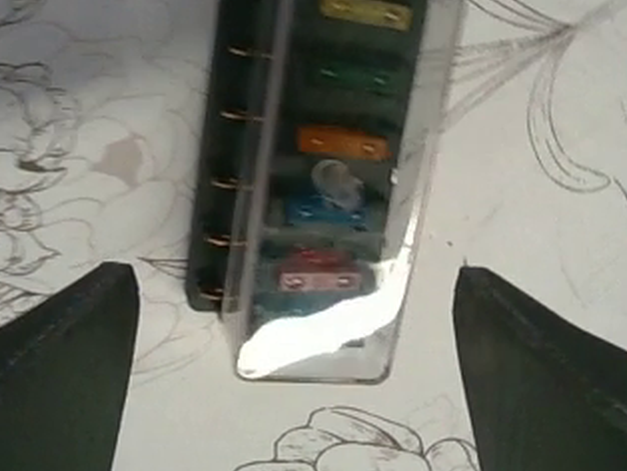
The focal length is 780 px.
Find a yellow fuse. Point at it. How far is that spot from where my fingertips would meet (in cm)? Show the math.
Where the fingertips would meet: at (269, 280), depth ≈ 15.0 cm
Yellow fuse: at (352, 8), depth ≈ 17.0 cm
Ahead = object depth − fingertip depth = 17.0 − 15.0 = 2.0 cm
Right of the fingertips ≈ 1.7 cm
Down from the fingertips ≈ -5.7 cm
Total distance = √(ahead² + right² + down²) = √(2.0² + 1.7² + (-5.7)²) = 6.3 cm
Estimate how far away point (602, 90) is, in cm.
22.8
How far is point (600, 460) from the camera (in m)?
0.078
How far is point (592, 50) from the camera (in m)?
0.223
